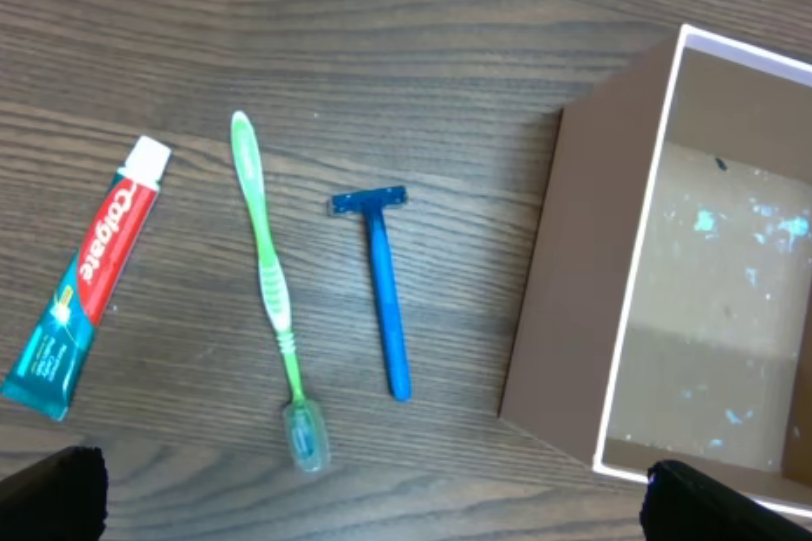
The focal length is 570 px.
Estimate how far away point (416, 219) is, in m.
0.315
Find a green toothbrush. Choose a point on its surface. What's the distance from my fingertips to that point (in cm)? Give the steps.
Where the fingertips would meet: pixel (365, 481), depth ≈ 9.5 cm
Green toothbrush: pixel (306, 430), depth ≈ 28.1 cm
Ahead = object depth − fingertip depth = 28.1 − 9.5 = 18.6 cm
Right of the fingertips ≈ -3.1 cm
Down from the fingertips ≈ 4.0 cm
Straight-line distance = √(ahead² + right² + down²) = √(18.6² + (-3.1)² + 4.0²) = 19.3 cm
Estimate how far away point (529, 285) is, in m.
0.316
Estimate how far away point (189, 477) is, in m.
0.291
